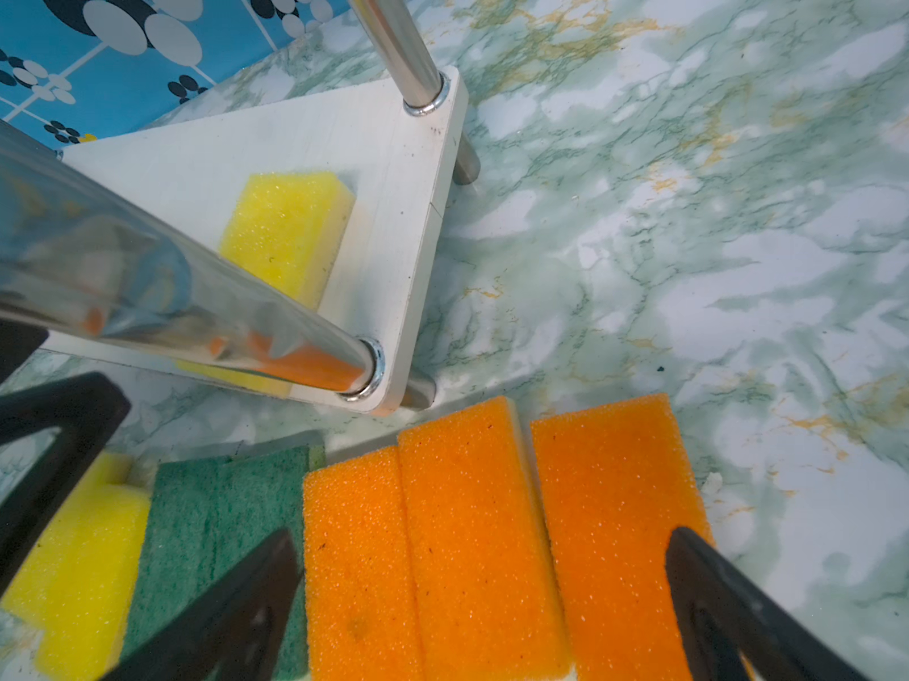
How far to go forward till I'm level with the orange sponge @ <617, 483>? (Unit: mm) 64 mm.
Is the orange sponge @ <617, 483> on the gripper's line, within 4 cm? No.
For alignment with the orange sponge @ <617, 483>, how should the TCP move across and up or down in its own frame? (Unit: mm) 65 mm to the right, then 50 mm down.
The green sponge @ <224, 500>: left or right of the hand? Left.
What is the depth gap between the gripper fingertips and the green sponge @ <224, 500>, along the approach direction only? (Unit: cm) 11.7 cm.
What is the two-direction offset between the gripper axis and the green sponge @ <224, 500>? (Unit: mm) 167 mm to the left, then 120 mm down.
